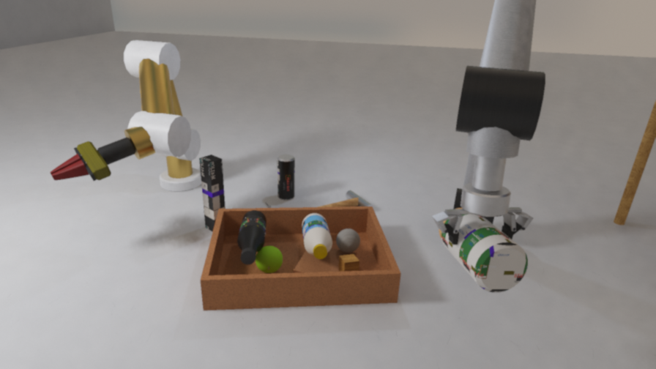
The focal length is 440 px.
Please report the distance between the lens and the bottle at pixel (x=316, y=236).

Approximately 96.9 cm.

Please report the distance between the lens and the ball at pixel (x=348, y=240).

Approximately 100.9 cm.

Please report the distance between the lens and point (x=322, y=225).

Approximately 102.8 cm.

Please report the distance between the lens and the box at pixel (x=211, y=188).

Approximately 109.9 cm.

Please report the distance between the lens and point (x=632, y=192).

Approximately 123.6 cm.

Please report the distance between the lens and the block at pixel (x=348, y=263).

Approximately 93.8 cm.

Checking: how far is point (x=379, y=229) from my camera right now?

Approximately 105.5 cm.

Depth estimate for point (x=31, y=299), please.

Approximately 89.4 cm.

